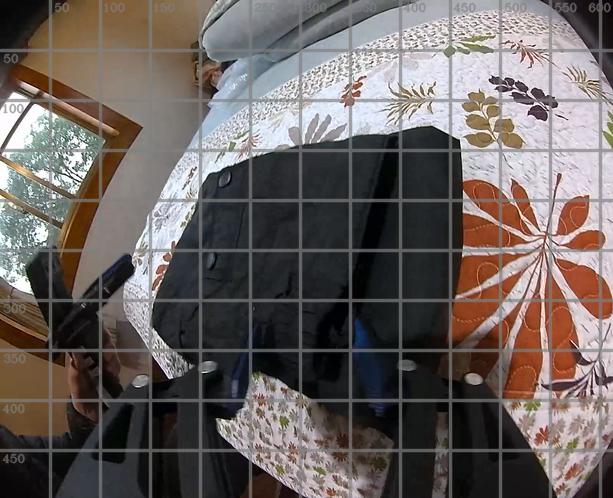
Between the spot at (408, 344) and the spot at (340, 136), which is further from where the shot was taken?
the spot at (340, 136)
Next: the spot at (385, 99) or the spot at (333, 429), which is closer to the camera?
the spot at (333, 429)
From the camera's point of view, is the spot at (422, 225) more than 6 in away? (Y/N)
N
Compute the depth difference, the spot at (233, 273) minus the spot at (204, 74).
-46.5 in
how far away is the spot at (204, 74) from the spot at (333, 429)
88.8 in
